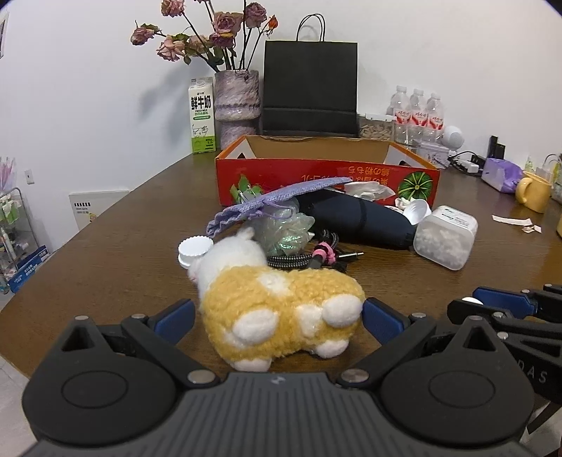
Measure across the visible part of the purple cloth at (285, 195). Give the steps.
Real size ≈ 13.9 cm
Opposite edges: (207, 227), (330, 177)
Size in the image = sqrt((330 - 207)^2 + (227 - 177)^2) = 133 px
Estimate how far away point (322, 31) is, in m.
0.618
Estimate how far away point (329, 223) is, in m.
0.271
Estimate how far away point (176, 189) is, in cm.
46.0
